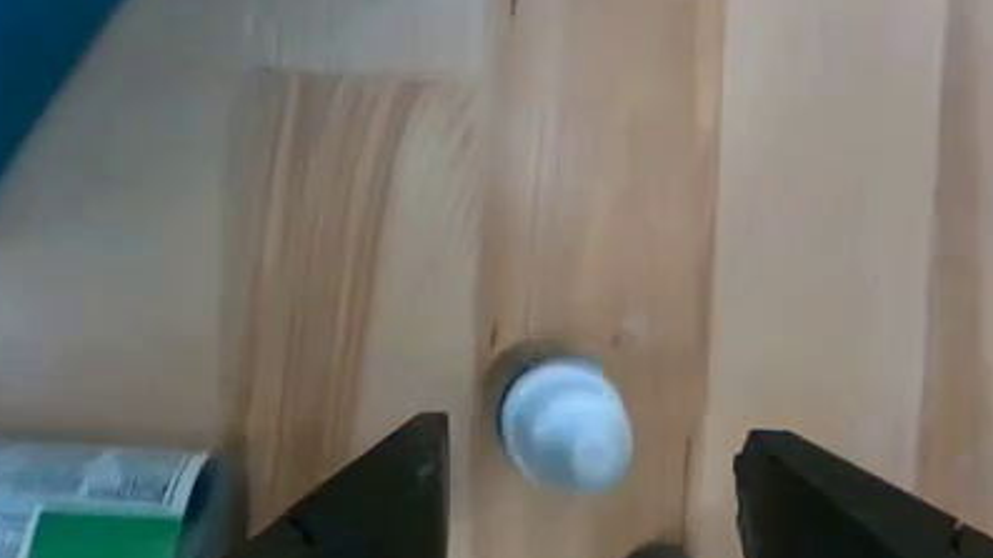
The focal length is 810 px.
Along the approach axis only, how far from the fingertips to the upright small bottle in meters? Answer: roughly 0.016 metres
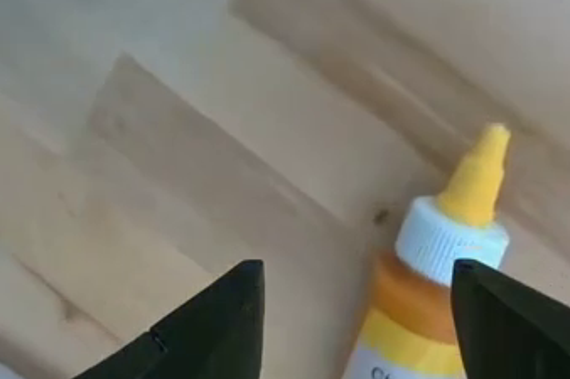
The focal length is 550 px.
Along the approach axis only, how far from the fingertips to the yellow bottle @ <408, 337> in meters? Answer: roughly 0.024 metres
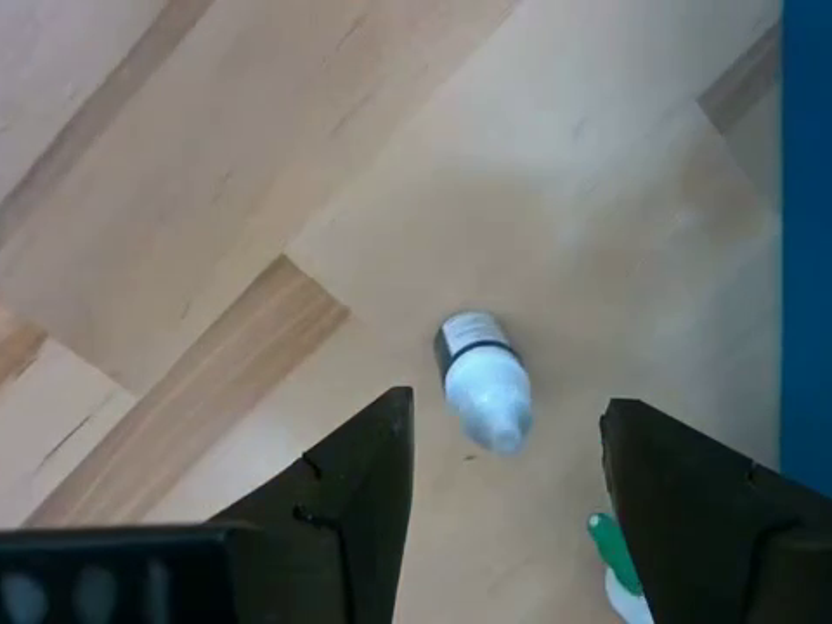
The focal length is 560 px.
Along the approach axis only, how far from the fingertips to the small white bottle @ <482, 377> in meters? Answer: roughly 0.016 metres
